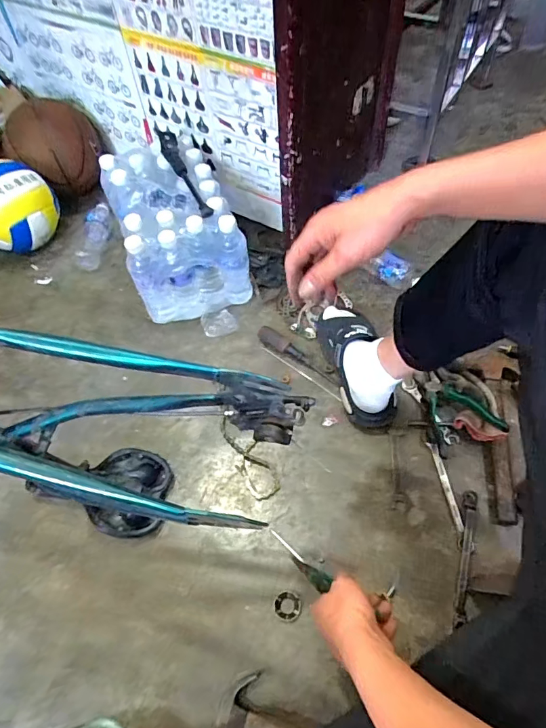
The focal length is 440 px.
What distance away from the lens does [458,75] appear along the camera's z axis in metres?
1.193

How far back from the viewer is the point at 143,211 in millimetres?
911

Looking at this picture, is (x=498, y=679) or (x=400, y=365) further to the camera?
(x=400, y=365)

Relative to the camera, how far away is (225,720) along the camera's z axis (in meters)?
0.605

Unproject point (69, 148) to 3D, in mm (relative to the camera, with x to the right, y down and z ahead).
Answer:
(-512, -543, 1113)

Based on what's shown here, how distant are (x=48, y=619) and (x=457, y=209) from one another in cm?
81.1

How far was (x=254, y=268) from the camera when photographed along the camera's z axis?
105.1 cm

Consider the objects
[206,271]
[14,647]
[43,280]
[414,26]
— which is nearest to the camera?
[14,647]

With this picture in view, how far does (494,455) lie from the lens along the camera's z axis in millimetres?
775

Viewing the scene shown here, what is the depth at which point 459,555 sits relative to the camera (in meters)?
0.707

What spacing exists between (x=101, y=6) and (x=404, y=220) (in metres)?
0.884

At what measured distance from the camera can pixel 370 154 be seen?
50.44 inches

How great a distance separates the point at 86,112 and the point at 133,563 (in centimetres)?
112.3

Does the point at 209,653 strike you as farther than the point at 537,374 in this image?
Yes

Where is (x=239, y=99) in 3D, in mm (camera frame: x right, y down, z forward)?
(-66, -519, 870)

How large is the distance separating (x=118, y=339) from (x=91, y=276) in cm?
21.0

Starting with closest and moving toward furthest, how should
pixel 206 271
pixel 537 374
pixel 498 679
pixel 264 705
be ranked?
pixel 498 679
pixel 537 374
pixel 264 705
pixel 206 271

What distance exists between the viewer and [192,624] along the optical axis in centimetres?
68.0

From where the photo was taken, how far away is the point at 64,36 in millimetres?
1007

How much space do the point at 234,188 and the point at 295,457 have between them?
667 millimetres

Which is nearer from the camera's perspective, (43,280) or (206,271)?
(206,271)

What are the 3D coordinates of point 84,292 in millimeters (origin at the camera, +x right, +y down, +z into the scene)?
(-462, -175, 1082)

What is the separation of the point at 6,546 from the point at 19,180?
0.766 metres
